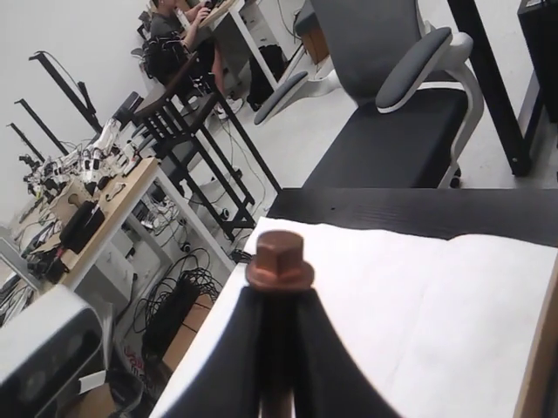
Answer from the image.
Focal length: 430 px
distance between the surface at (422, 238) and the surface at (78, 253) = 1.1 m
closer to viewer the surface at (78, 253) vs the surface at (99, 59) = the surface at (78, 253)
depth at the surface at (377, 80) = 1.3 m
